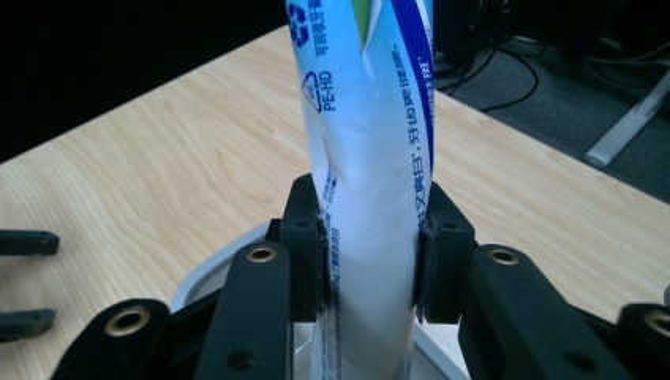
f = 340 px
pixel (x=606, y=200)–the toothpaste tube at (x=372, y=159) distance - 32.2 centimeters
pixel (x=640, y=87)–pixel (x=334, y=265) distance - 187.2 centimeters
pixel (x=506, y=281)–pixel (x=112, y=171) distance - 38.2 centimeters
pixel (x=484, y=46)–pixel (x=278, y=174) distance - 156.8 centimeters
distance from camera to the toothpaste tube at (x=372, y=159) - 7.4 centimeters
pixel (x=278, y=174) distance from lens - 33.2 centimeters
